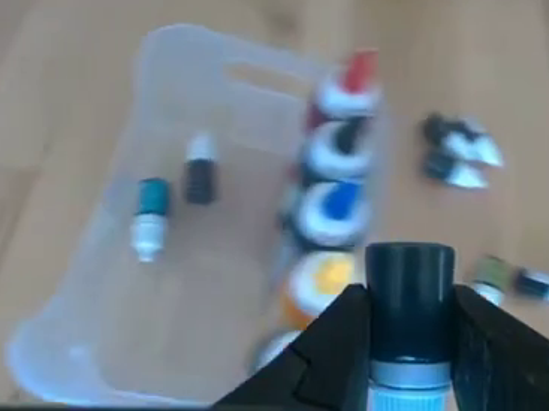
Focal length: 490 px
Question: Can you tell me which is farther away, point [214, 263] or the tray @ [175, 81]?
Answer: The tray @ [175, 81]

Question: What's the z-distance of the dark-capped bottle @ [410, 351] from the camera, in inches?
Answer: 3.5 in

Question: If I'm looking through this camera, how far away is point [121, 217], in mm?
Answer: 307 mm

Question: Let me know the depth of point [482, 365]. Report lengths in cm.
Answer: 7.1 cm

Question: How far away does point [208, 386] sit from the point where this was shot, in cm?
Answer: 27.0 cm

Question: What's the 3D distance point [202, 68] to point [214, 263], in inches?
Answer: 5.8 in

